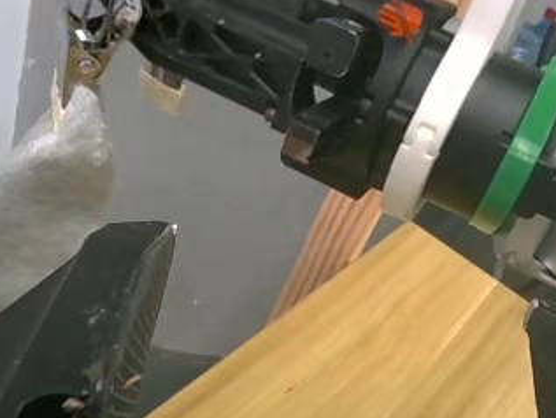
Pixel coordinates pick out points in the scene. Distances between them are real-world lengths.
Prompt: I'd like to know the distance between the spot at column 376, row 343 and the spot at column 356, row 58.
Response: 14.0 in.

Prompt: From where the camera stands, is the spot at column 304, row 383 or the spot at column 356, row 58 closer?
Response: The spot at column 356, row 58.

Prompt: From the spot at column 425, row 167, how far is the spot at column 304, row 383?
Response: 12.2 in.

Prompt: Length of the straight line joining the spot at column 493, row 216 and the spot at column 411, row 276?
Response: 15.5 in.

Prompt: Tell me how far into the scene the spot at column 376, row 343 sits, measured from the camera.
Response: 19.6 in.

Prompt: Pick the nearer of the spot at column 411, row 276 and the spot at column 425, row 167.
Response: The spot at column 425, row 167.

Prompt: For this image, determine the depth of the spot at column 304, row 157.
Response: 7.2 in.

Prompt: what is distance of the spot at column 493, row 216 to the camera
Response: 7.1 in.

